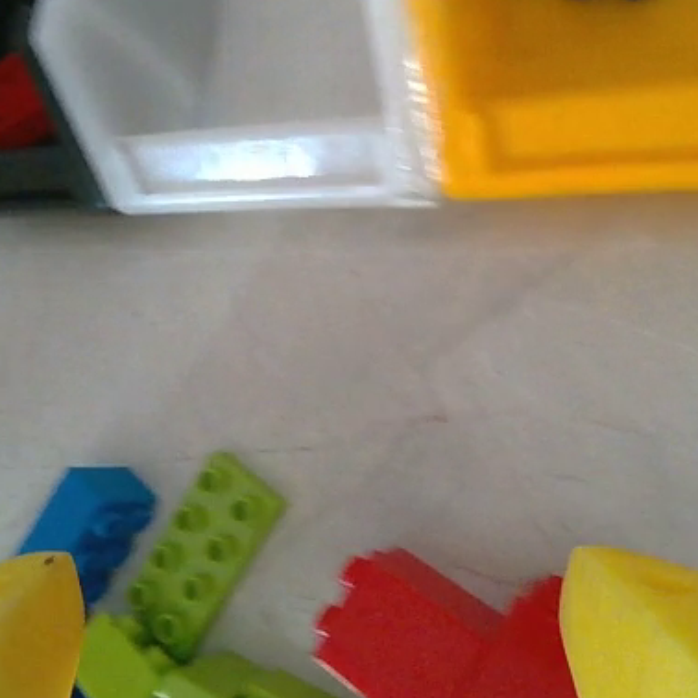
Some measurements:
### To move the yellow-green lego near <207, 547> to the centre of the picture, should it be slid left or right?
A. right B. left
A

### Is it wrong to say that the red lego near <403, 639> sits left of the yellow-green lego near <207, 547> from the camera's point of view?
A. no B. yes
B

